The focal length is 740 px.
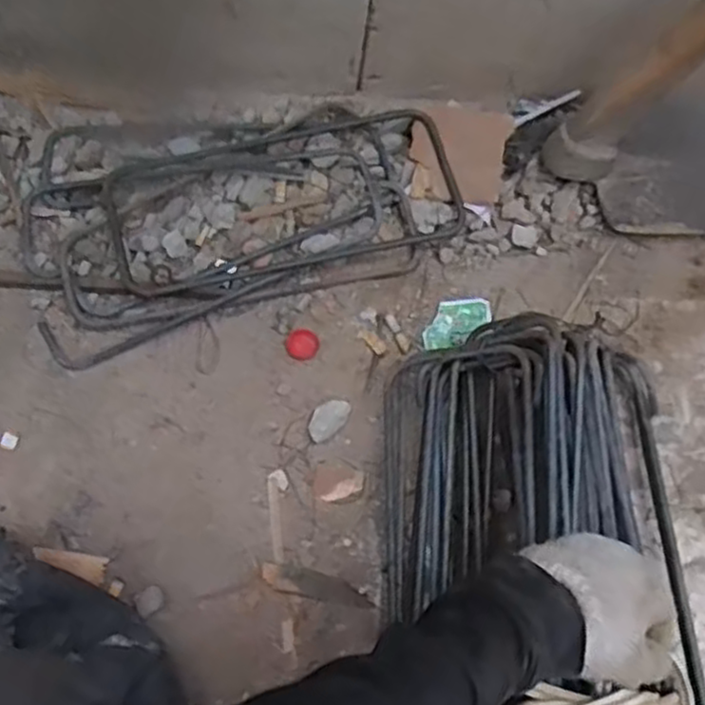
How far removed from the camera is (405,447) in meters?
0.645

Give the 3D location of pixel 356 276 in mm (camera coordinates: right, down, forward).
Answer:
(4, -77, 756)

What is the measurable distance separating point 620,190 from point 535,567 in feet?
1.638

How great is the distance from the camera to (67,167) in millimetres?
756

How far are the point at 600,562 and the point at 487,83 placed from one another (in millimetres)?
554

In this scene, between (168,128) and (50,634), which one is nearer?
(50,634)

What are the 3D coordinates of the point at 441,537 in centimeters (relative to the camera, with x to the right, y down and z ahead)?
(7.4, 15.6, 62.6)

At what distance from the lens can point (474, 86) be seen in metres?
0.822

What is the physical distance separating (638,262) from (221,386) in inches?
17.64

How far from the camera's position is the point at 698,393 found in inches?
29.53

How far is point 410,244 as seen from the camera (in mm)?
773

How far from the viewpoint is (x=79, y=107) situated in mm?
783

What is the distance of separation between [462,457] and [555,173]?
335mm

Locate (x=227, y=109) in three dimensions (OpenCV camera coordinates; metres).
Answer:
(-0.138, -0.268, 0.815)

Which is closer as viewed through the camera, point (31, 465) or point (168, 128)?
point (31, 465)

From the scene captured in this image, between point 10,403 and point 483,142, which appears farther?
point 483,142

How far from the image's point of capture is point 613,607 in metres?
0.425

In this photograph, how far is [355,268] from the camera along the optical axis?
75.9 cm

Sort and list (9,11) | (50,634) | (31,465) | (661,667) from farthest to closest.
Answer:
(9,11), (31,465), (50,634), (661,667)

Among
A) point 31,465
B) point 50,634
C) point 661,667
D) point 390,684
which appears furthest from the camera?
point 31,465

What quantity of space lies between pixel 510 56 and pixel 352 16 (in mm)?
172

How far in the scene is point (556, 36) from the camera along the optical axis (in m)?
0.761

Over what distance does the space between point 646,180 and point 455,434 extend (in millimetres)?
369
